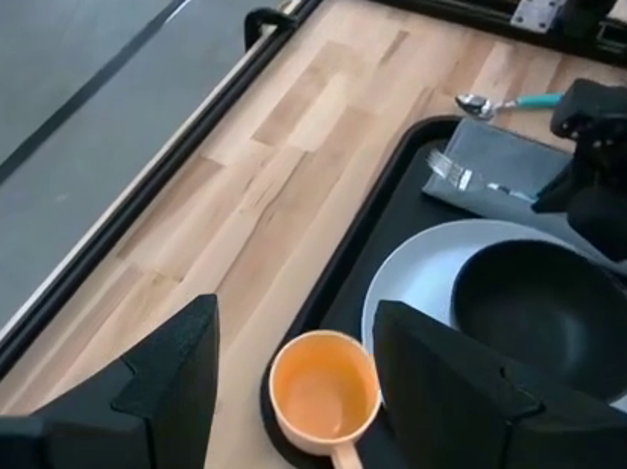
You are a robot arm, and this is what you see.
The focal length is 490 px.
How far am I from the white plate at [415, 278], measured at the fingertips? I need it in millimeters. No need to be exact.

Roughly 433 millimetres.

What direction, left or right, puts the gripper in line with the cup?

Should be right.

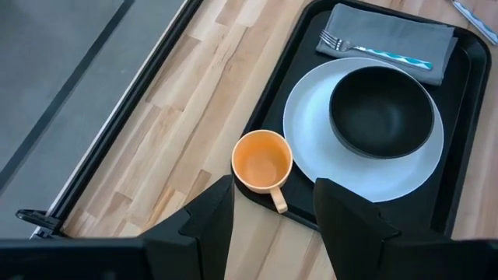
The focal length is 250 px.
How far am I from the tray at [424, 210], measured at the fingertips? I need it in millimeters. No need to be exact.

Roughly 405 millimetres.

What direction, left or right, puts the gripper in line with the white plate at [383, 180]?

Should be right.

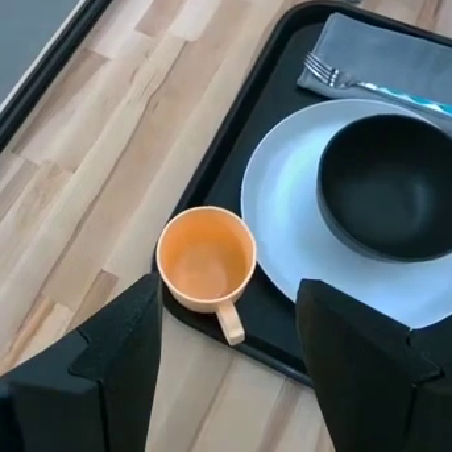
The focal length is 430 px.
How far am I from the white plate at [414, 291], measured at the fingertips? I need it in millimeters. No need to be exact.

Roughly 396 millimetres.

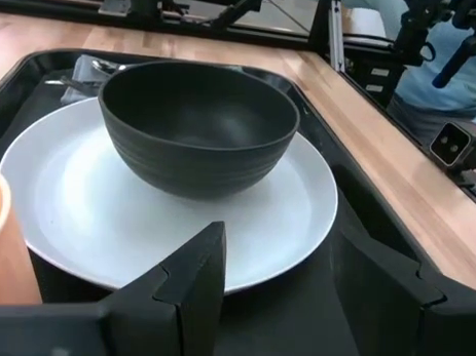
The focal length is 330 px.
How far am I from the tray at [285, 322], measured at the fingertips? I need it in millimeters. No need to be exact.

Roughly 133 millimetres.

